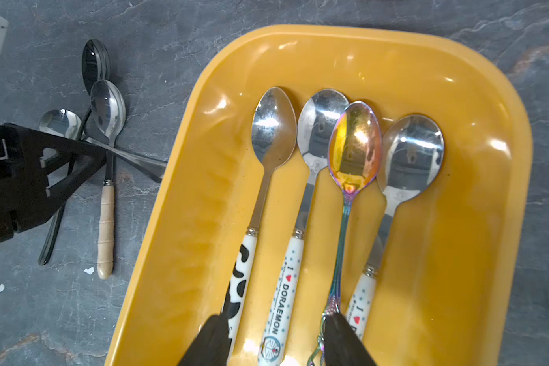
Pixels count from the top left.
Operator: Please estimate the fingertips' distance from the steel spoon seen at (326, 105).
Robot: 13.0 centimeters away.
Operator: Give the straight-line distance between the iridescent spoon seen at (355, 139) and the tool tip.
Robot: I estimate 11.4 centimeters.
